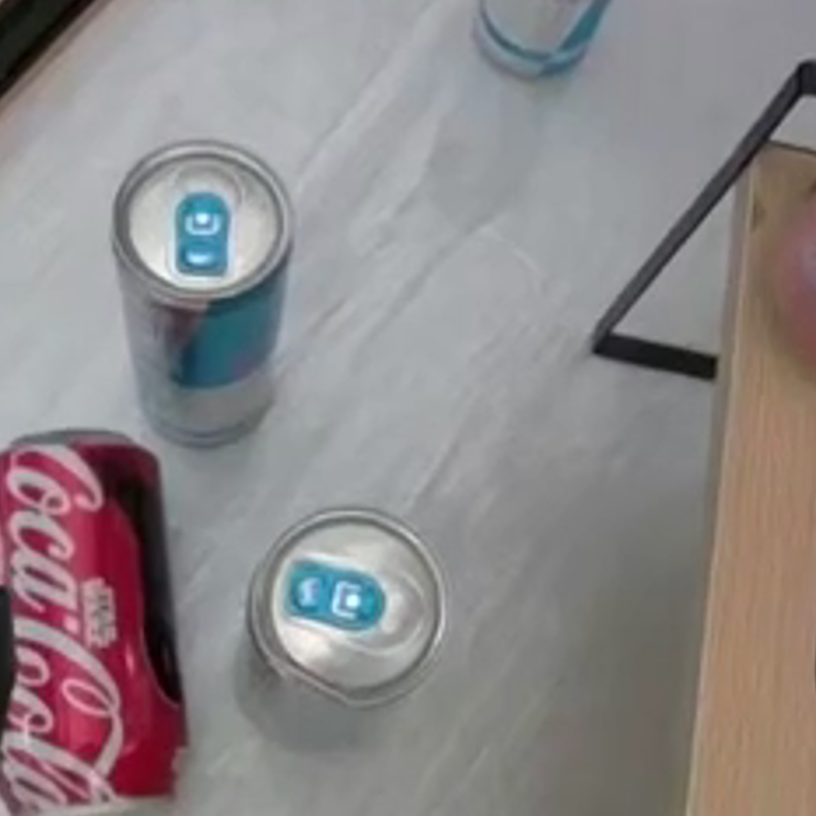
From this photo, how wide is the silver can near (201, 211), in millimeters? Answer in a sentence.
The real width of the silver can near (201, 211) is roughly 47 mm.

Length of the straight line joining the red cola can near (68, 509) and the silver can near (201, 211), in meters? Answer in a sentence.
The distance from the red cola can near (68, 509) to the silver can near (201, 211) is 0.106 m.

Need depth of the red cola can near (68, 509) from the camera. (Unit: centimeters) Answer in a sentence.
From where the picture was taken, the red cola can near (68, 509) is about 36.2 cm away.

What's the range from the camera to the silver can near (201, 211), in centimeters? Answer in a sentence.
From where the picture was taken, the silver can near (201, 211) is about 32.3 cm away.

